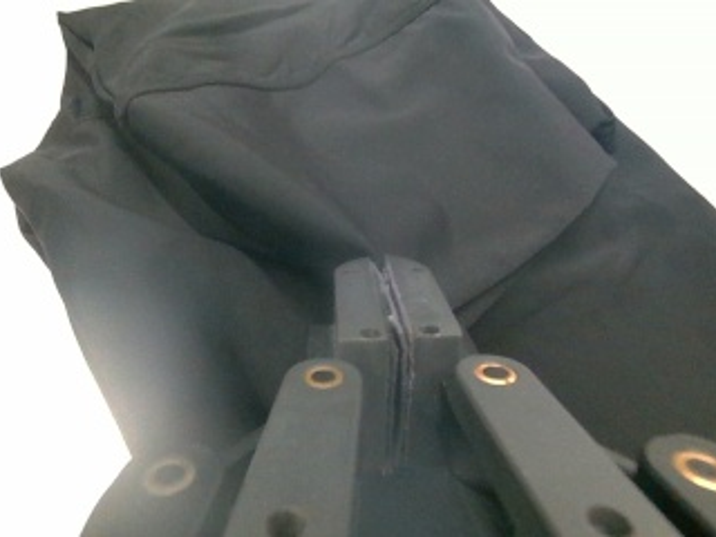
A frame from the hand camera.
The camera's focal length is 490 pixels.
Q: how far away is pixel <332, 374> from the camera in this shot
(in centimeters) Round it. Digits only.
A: 7
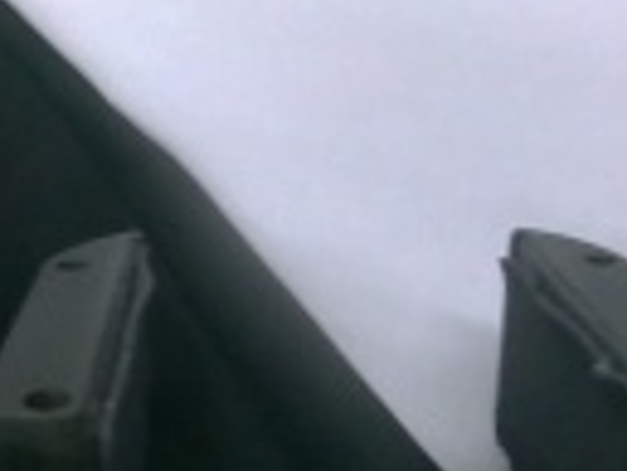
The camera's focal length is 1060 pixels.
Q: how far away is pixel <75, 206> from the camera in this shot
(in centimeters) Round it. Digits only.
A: 14
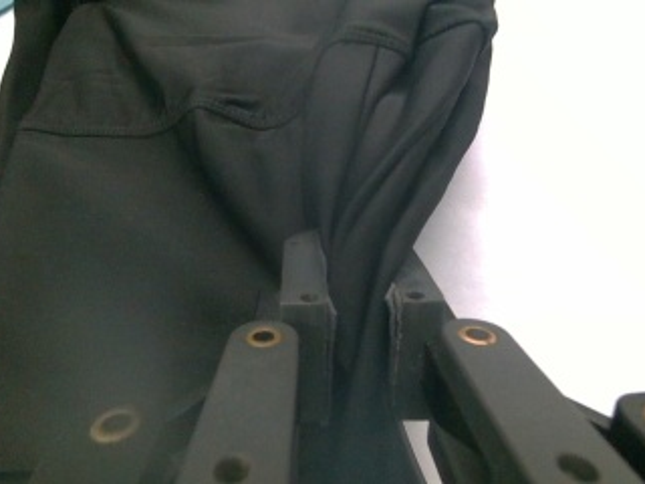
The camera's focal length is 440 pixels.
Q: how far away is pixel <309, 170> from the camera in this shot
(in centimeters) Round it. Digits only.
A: 14
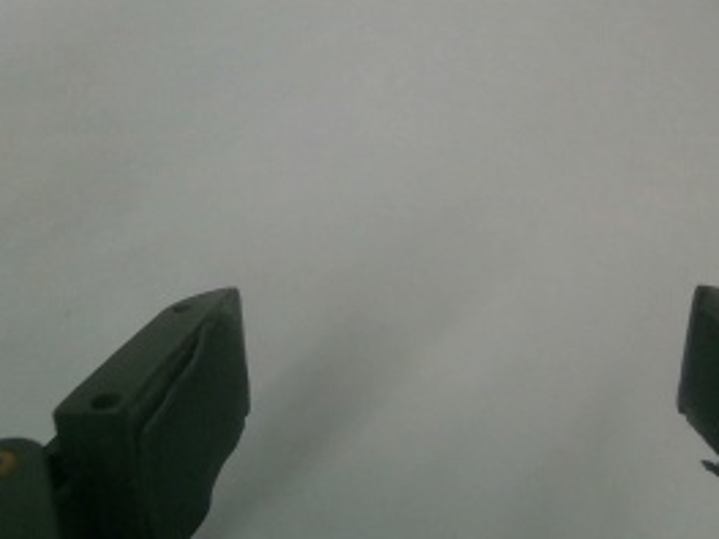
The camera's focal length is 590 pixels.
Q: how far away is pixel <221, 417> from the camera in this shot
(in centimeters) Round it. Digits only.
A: 9
